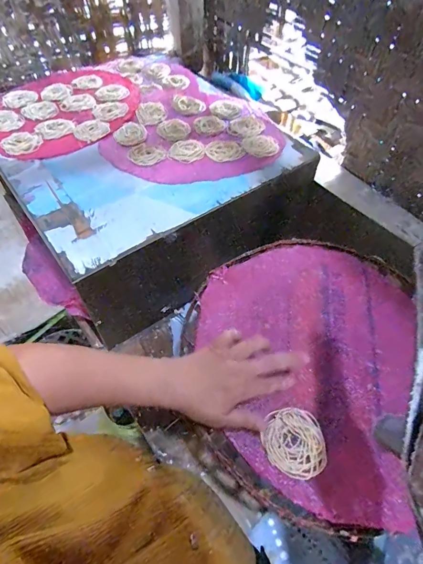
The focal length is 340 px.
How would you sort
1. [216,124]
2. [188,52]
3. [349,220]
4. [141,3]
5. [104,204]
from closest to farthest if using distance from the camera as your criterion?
[104,204] → [349,220] → [216,124] → [141,3] → [188,52]

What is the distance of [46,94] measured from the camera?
0.785m

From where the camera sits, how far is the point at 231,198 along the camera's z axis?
1.947ft

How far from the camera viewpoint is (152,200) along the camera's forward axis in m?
0.589

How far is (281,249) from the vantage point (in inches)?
22.04

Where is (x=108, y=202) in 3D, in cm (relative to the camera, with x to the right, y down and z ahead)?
(-17.8, -13.7, 58.3)

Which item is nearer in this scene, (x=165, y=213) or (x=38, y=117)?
(x=165, y=213)

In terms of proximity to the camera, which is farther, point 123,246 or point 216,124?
point 216,124

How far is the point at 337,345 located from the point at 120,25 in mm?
1145

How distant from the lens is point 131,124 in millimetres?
714

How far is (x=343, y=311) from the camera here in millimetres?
502

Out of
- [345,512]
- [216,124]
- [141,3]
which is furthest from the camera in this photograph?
[141,3]

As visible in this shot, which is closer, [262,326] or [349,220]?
[262,326]

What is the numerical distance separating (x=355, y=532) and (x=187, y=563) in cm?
19.2

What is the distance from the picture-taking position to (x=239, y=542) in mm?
381

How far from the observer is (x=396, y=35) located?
65.2 centimetres

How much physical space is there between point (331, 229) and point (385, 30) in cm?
41.0

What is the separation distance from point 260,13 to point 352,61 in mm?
335

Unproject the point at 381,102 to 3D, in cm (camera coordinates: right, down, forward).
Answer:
(37.2, -39.4, 74.4)

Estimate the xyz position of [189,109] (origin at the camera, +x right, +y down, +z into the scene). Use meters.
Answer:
(-0.050, -0.386, 0.760)

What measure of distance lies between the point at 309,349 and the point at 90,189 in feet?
1.481

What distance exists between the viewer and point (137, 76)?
0.844 meters

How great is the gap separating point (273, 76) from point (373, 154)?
51.3cm
